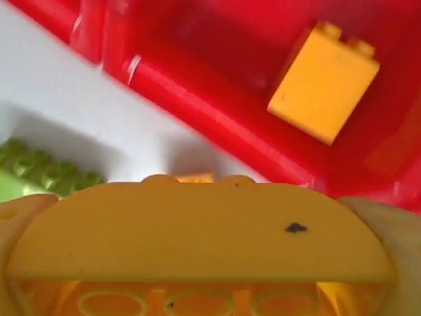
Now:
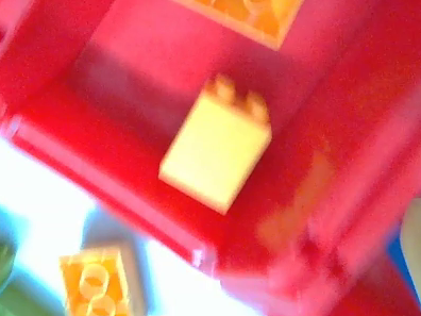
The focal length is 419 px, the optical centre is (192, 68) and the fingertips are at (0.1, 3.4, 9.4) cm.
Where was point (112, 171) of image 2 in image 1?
[221, 106]
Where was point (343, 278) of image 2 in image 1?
out of view
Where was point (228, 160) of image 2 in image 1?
[335, 93]
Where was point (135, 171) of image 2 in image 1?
[243, 105]
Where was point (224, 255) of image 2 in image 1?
[333, 182]
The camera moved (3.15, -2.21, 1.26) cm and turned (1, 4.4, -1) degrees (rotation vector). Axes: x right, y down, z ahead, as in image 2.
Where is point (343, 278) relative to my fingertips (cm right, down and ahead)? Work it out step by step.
Match in image 1: out of view, so can't triangulate
Depth ≈ 12.2 cm
Right of the camera = (x − centre x) × depth / focal length = (343 − 192) × 12.2 / 419 = 4.4 cm
Down from the camera = (y − centre y) × depth / focal length = (278 − 68) × 12.2 / 419 = 6.1 cm
Offset = (right, down, depth) − fingertips = (4.4, 6.1, 12.2) − (0.1, 3.4, 9.4) = (4.3, 2.7, 2.8) cm
Would the fingertips close on that exact spot? no
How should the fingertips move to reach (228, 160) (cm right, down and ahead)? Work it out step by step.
Match in image 1: (335, 93)
Lens distortion: small
Corrected for the turn = (335, 93) rotated by (-1, -4.4, 1) degrees = (300, 102)
Parallax in x = 300 − 228 = 72 px
Pixels from centre = 300 − 192 = 108 px
Depth = (focal length × move right − pixels from centre × move ahead) / parallax = (419 × 3.15 − 108 × 1.26) / 72 = (1319.85 − 136.08) / 72 = 1183.77 / 72 = 16.4 cm
Right of the camera = (x − centre x) × depth / focal length = (228 − 192) × 16.4 / 419 = 1.4 cm
Down from the camera = (y − centre y) × depth / focal length = (160 − 68) × 16.4 / 419 = 3.6 cm
Offset = (right, down, depth) − fingertips = (1.4, 3.6, 16.4) − (0.1, 3.4, 9.4) = (1.3, 0.2, 7.0) cm
Would the fingertips close on that exact spot? no
